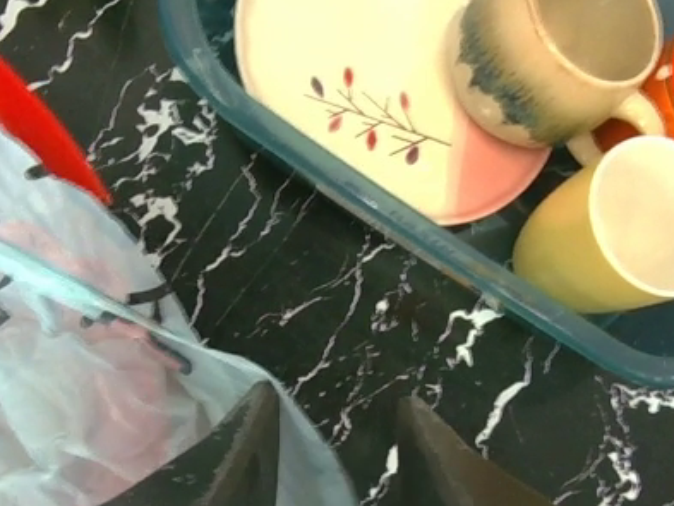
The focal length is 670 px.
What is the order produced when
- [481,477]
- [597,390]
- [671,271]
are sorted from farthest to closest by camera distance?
[597,390], [671,271], [481,477]

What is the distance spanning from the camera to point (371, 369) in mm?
379

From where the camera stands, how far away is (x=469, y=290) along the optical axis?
0.407 metres

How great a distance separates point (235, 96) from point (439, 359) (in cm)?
18.7

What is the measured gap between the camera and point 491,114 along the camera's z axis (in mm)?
380

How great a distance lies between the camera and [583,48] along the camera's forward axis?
382 millimetres

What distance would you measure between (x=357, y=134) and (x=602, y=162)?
13.7cm

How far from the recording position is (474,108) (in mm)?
393

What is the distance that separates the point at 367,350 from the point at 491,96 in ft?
0.507

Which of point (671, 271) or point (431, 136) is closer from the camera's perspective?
point (671, 271)

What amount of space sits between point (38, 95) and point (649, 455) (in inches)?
16.44

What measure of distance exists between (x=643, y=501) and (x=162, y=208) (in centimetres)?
33.8

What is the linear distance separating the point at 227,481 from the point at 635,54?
0.354 meters

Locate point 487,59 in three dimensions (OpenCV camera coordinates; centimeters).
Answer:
(7.9, -10.1, 36.2)

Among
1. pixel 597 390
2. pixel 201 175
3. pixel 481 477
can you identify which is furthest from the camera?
pixel 597 390

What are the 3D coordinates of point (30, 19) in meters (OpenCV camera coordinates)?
(-0.170, -0.128, 0.386)

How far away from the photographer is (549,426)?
1.300 feet

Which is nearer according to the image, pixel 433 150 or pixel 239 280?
pixel 239 280

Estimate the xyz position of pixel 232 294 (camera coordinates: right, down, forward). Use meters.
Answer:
(-0.058, 0.023, 0.372)

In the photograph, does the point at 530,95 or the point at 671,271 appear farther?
the point at 530,95

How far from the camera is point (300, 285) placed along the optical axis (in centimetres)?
38.3

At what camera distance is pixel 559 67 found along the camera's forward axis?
0.341 m

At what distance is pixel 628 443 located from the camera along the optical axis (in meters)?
0.406
